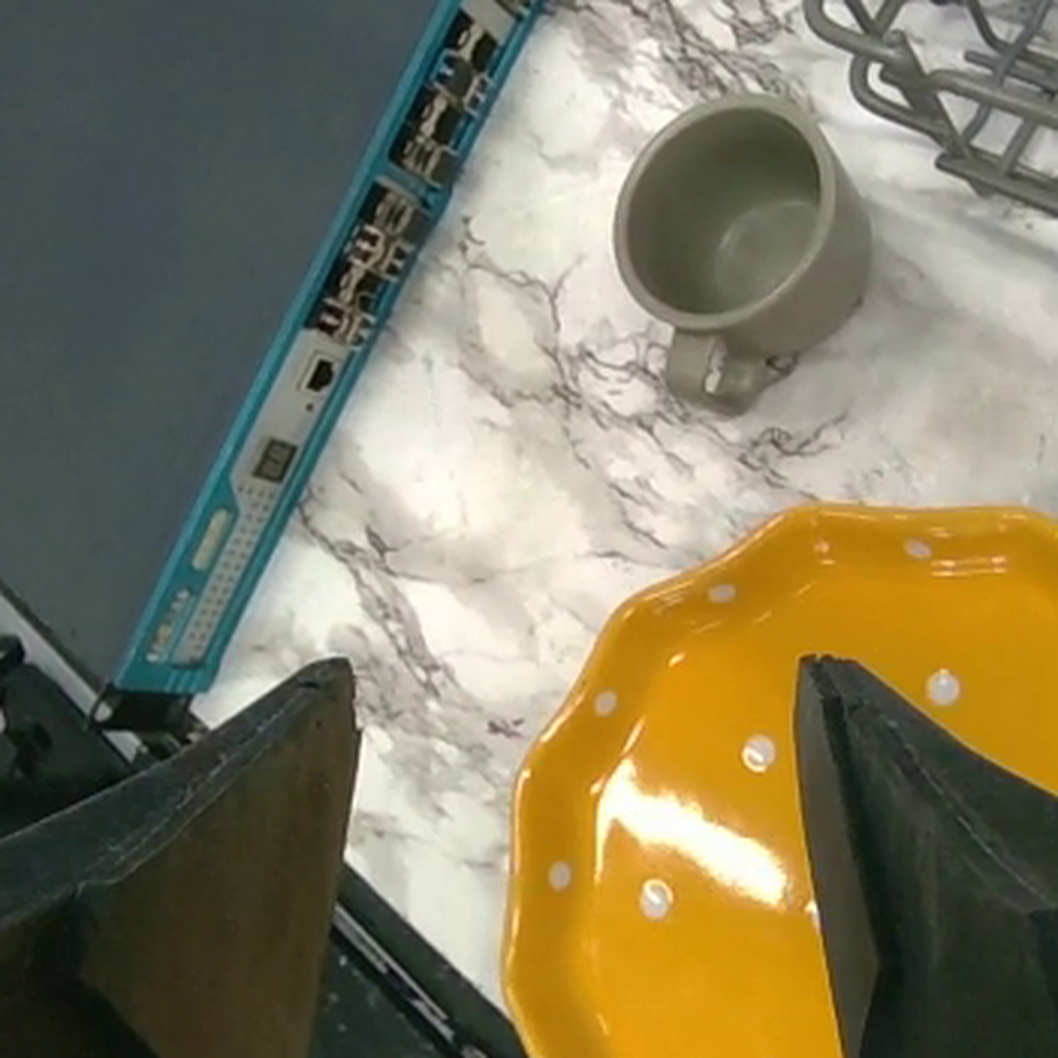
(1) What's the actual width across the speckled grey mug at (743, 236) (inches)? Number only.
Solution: 2.6
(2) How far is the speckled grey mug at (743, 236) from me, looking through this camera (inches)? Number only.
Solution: 14.5
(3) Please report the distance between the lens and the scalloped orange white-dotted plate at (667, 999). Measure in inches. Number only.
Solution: 11.6
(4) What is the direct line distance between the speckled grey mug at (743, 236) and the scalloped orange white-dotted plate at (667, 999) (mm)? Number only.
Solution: 222
